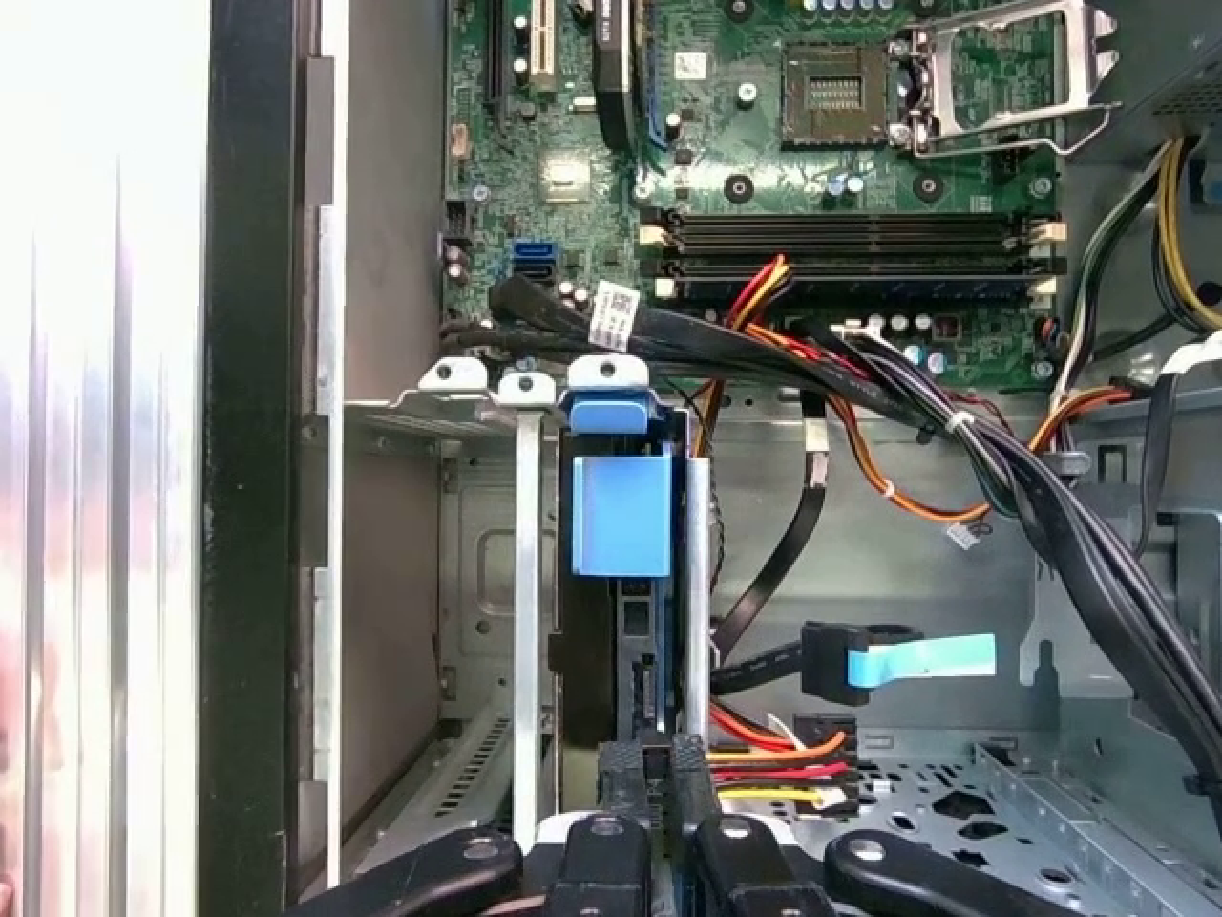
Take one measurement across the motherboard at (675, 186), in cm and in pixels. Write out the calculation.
Physical span ~ 24.3 cm
Edges: (447, 181), (1055, 196)
Span in the image = sqrt((1055 - 447)**2 + (196 - 181)**2) = 608 px
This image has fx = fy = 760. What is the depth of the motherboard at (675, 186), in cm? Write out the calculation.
Distance from the camera = focal length * physical span / span in the image = 760 * 24.3 / 608 = 30.4 cm
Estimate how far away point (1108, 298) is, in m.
0.302
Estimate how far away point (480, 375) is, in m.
0.166
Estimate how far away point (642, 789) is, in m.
0.131
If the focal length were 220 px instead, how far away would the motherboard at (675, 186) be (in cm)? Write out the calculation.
Distance from the camera = focal length * physical span / span in the image = 220 * 24.3 / 608 = 8.8 cm
